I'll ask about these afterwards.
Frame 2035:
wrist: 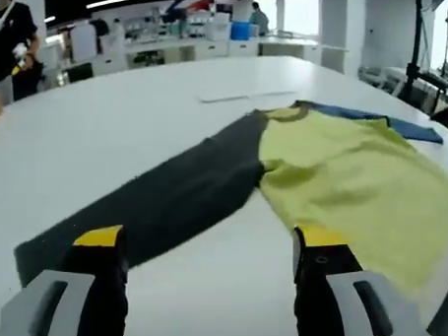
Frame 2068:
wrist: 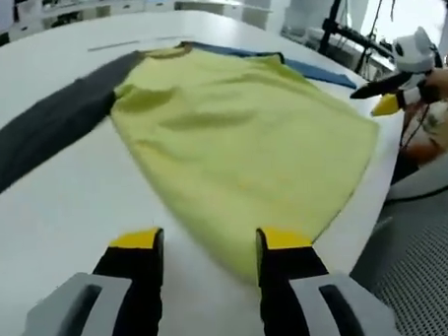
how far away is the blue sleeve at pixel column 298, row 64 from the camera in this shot approximately 17.8 inches
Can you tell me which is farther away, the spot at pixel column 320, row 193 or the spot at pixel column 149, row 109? the spot at pixel column 149, row 109
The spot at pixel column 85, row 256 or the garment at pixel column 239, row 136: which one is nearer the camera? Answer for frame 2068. the spot at pixel column 85, row 256
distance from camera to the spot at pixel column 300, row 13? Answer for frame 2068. approximately 138.9 inches
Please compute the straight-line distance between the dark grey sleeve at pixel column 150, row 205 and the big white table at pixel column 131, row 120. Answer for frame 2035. approximately 10.0 inches
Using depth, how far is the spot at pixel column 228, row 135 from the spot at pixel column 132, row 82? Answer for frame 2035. approximately 20.8 inches
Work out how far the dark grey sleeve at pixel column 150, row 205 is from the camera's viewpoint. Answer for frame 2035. approximately 8.7 inches
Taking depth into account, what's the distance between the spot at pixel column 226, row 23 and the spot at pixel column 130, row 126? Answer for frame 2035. approximately 93.8 inches
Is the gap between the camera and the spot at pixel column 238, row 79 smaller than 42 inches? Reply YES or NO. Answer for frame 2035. YES
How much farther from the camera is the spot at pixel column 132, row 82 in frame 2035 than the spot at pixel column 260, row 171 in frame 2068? 18.6 inches
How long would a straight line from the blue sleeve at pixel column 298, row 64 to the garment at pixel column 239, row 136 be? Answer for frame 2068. approximately 14.5 inches
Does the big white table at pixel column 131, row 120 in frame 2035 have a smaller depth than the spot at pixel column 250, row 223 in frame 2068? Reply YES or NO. NO
